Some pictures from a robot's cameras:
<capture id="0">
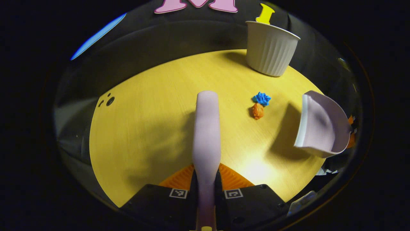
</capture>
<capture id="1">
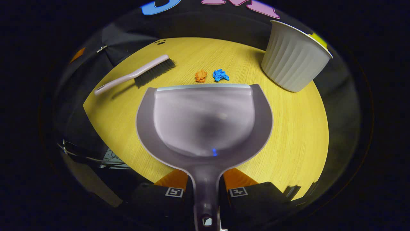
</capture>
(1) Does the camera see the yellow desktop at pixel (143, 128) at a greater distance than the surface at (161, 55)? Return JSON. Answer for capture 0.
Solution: {"result": false}
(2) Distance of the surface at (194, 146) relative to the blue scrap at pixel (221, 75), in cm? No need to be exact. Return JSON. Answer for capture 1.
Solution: {"result_cm": 21}
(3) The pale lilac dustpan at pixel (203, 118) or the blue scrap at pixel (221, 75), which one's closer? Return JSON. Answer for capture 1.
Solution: {"result": "pale lilac dustpan"}
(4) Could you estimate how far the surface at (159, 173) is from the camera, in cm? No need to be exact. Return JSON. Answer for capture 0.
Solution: {"result_cm": 16}
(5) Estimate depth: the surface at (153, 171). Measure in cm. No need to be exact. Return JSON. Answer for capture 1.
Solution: {"result_cm": 16}
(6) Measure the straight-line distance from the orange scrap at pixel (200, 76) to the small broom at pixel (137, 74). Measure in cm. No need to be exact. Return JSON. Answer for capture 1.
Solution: {"result_cm": 18}
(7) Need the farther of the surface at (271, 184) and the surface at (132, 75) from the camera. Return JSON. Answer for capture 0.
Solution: {"result": "surface at (132, 75)"}
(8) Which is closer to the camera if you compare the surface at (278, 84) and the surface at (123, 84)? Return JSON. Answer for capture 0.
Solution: {"result": "surface at (278, 84)"}
